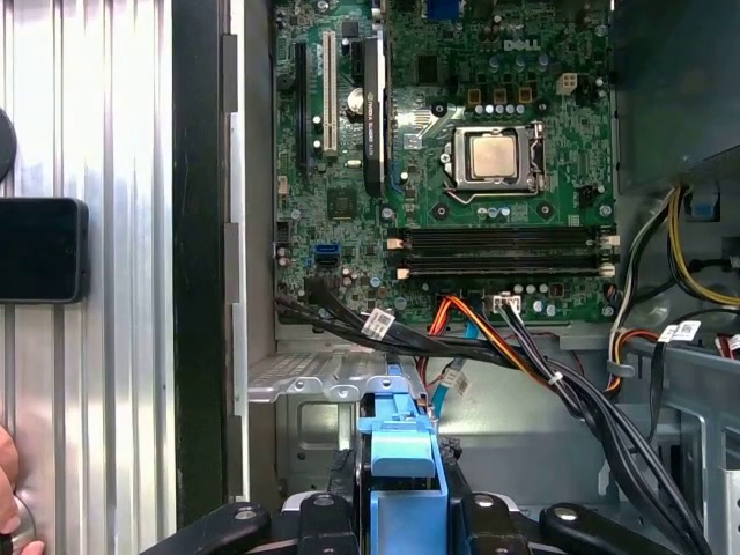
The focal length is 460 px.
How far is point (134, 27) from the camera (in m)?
0.355
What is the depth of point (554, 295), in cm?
32.4
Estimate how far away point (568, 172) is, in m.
0.331
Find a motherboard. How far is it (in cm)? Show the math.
Position in the image: (445, 167)
Opposite edges: (276, 161), (612, 161)
Span in the image = 612 − 276 = 336 px
Real span ≈ 24.5 cm
Distance from the camera = focal length × real span / span in the image = 460 × 24.5 / 336 = 33.5 cm
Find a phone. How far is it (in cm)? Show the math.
Position in the image: (42, 230)
Opposite edges: (44, 198), (44, 303)
Span in the image = 303 − 198 = 105 px
Real span ≈ 8.0 cm
Distance from the camera = focal length × real span / span in the image = 460 × 8.0 / 105 = 35.0 cm
